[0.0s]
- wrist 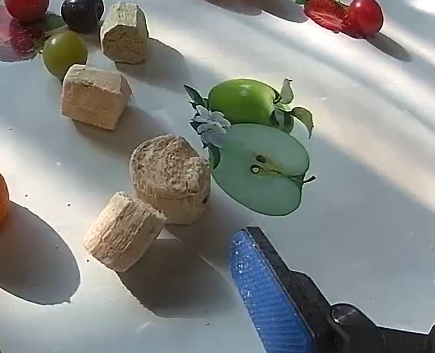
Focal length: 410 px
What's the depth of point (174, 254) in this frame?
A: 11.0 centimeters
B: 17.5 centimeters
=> B
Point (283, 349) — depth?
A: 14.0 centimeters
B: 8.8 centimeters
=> B
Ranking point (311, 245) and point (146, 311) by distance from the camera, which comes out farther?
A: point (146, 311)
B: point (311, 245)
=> B
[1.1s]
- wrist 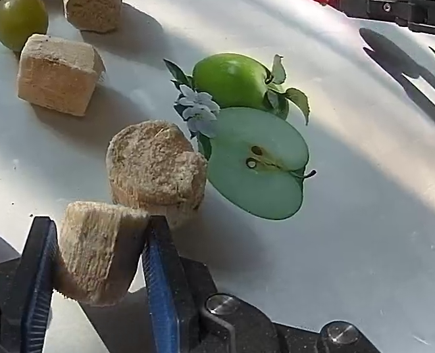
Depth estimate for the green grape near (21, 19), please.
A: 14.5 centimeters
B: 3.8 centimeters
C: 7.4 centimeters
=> A
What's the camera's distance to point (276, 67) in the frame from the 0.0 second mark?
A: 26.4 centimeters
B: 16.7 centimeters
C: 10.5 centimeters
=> A
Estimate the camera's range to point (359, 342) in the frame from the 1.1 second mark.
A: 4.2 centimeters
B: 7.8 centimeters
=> B
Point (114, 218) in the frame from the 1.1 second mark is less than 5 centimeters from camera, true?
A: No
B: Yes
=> A
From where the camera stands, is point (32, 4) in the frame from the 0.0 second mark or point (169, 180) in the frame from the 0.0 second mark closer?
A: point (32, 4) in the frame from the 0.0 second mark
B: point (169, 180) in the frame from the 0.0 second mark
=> B
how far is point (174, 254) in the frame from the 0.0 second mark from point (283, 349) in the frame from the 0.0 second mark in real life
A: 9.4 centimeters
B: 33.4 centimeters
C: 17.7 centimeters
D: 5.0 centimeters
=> A
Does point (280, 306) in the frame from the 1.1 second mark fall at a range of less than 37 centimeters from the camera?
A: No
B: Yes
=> B
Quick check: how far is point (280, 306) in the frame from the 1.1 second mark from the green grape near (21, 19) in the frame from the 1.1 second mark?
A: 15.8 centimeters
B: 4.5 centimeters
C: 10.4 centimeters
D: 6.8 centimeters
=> A
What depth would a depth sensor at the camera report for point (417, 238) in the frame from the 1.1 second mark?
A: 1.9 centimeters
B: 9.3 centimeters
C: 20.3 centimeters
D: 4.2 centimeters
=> C
